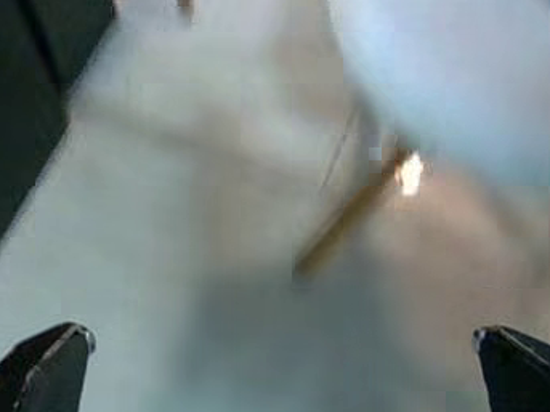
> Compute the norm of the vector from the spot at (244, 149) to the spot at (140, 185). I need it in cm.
Around 14.9 cm.
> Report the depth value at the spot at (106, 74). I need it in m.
Maybe 0.937 m.
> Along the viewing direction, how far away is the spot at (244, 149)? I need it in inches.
Looks like 35.5 in.
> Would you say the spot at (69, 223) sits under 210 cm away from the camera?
yep
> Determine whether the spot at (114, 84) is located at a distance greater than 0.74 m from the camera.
yep
